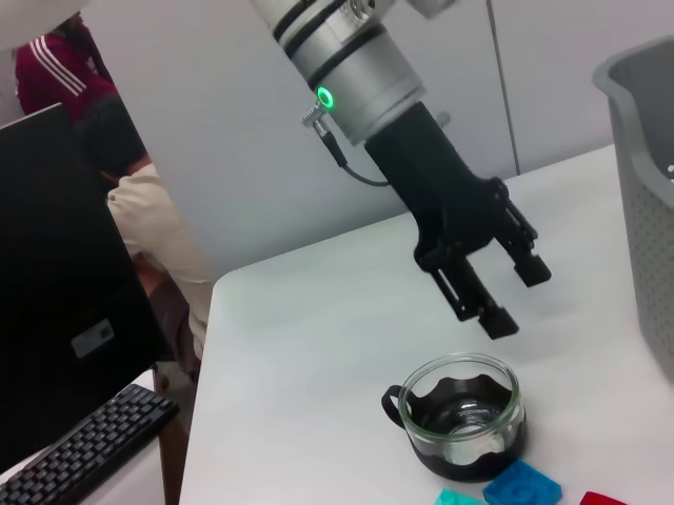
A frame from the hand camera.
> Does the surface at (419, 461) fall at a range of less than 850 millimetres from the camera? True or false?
True.
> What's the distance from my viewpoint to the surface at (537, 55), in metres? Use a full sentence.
The camera is separated from the surface at (537, 55) by 0.674 metres.
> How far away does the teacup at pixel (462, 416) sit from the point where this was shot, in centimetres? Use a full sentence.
The teacup at pixel (462, 416) sits 42.9 centimetres from the camera.
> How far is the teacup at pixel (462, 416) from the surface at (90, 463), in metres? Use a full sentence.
In the real scene, the teacup at pixel (462, 416) and the surface at (90, 463) are separated by 0.563 metres, point to point.
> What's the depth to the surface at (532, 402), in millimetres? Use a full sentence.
The estimated depth of the surface at (532, 402) from the camera is 430 millimetres.
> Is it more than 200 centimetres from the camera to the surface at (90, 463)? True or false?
False.
